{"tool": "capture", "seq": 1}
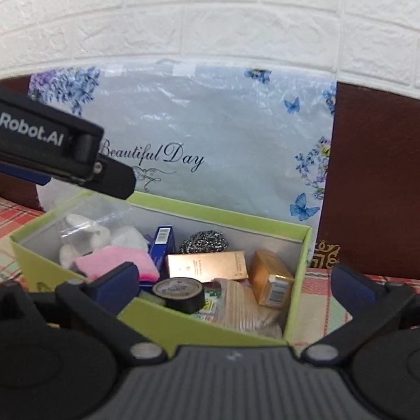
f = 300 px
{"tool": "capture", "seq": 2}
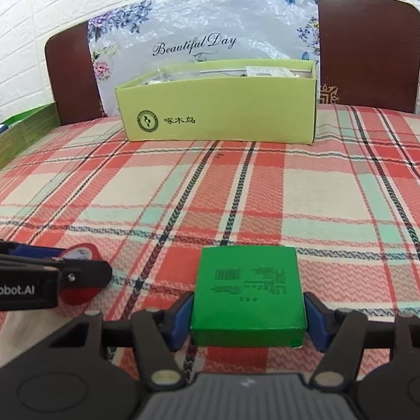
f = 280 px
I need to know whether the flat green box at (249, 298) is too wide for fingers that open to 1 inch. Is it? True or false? true
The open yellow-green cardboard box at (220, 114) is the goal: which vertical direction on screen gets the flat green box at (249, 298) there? up
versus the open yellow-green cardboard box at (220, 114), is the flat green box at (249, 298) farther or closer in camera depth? closer
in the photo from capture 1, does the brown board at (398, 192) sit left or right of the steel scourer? right
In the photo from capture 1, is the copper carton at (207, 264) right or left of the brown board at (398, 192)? left
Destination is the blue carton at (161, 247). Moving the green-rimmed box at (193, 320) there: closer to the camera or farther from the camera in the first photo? farther
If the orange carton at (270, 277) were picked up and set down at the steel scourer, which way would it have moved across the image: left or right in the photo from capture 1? left
